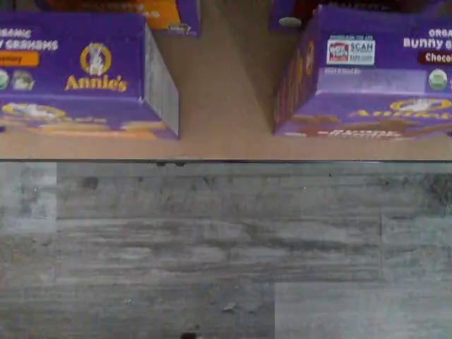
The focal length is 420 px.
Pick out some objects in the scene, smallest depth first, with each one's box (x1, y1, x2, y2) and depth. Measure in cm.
- purple cracker box: [0, 12, 179, 139]; 22.2 cm
- purple cracker box: [275, 6, 452, 139]; 22.5 cm

